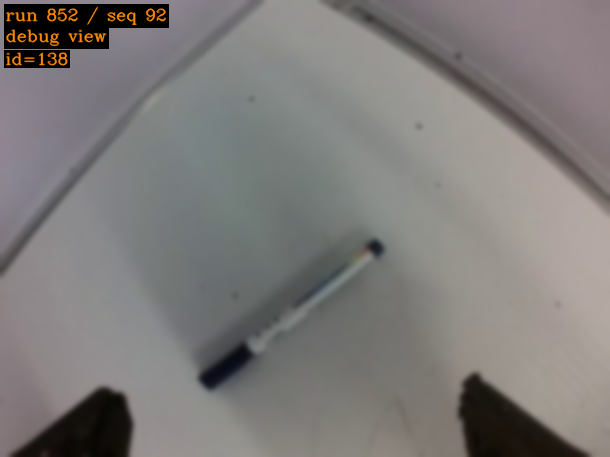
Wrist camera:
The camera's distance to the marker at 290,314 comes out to 0.237 m.
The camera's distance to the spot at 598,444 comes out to 0.174 m.
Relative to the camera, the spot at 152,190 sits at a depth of 0.296 m.
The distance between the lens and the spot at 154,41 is 0.312 m.
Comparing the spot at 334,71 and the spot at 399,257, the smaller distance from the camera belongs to the spot at 399,257.
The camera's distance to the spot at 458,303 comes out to 0.221 m.
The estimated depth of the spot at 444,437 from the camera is 0.202 m.
